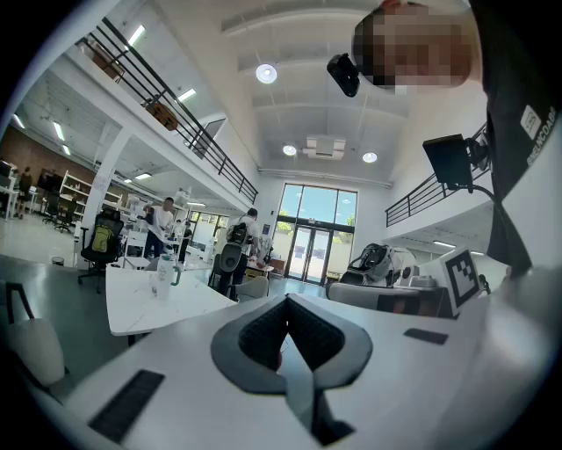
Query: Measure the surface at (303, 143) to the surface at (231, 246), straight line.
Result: about 4.83 m
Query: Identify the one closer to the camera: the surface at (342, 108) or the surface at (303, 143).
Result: the surface at (342, 108)
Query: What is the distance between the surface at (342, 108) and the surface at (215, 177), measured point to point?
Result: about 4.42 m
